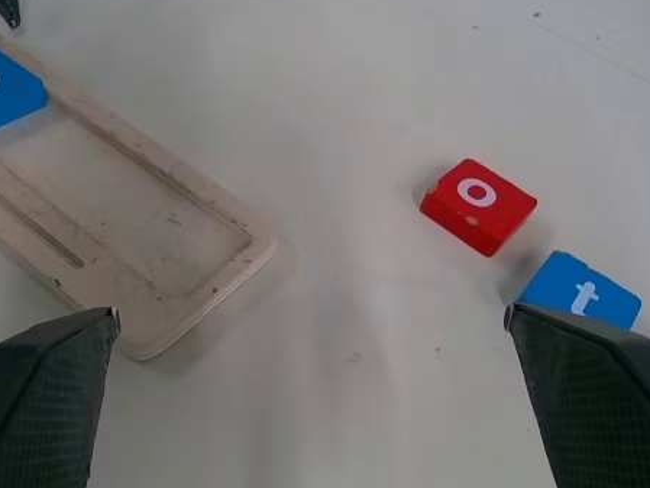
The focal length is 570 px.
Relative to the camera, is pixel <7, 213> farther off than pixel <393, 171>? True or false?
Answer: False.
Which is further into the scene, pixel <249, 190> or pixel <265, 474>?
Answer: Pixel <249, 190>.
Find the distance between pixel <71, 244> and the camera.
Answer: 17.3 cm.
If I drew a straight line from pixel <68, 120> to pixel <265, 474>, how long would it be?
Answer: 15.2 cm.
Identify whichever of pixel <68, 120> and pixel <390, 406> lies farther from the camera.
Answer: Pixel <68, 120>.
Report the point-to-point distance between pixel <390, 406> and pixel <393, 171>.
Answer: 10.2 cm.
